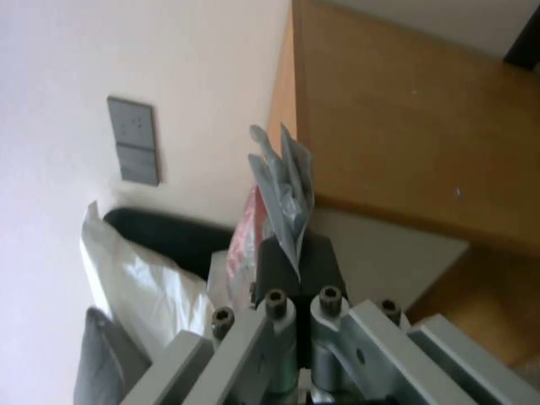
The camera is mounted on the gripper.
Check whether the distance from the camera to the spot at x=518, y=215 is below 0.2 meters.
no
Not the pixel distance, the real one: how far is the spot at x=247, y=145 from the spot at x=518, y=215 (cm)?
roughly 47.0 centimeters
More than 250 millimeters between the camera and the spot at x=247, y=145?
yes
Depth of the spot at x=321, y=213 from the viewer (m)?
roughly 0.224 meters
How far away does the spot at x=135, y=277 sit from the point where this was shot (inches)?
roughly 26.8 inches
